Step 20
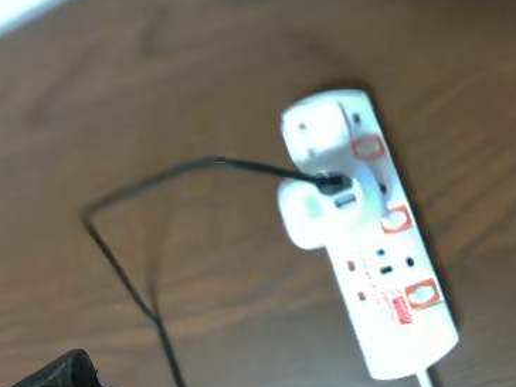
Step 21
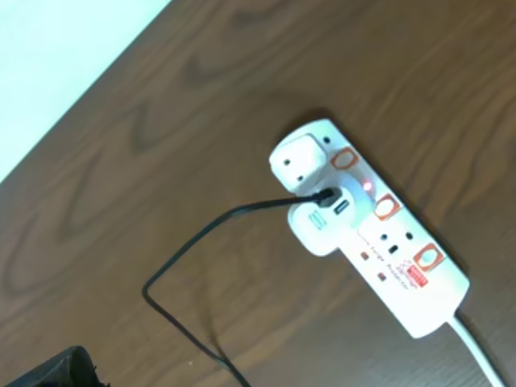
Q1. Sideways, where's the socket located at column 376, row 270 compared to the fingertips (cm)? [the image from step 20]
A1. The TCP must translate sideways to align with the socket located at column 376, row 270, by 4.3 centimeters to the right.

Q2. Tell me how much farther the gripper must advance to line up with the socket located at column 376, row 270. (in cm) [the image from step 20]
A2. Moving straight along its axis, the tool tip reaches the level of the socket located at column 376, row 270 after 20.2 centimeters.

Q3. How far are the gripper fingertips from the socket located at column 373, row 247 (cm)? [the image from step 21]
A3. Measured at the fingertips, my distance to the socket located at column 373, row 247 is 29.8 centimeters.

